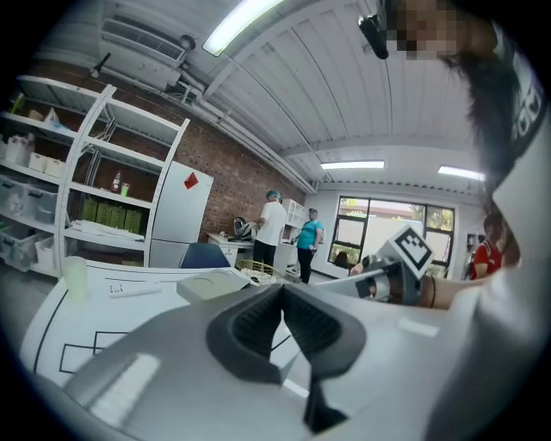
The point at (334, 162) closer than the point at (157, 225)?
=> No.
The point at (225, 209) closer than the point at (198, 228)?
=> No.
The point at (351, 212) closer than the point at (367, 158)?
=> No.
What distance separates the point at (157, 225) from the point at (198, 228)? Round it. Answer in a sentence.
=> distance from the point at (157, 225) to the point at (198, 228) is roughly 0.5 m
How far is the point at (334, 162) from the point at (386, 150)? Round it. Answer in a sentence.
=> Measured in 3D, the distance from the point at (334, 162) to the point at (386, 150) is 1.0 m.
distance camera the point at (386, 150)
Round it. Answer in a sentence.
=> Along the camera's viewing axis, the point at (386, 150) is 1.8 m out.
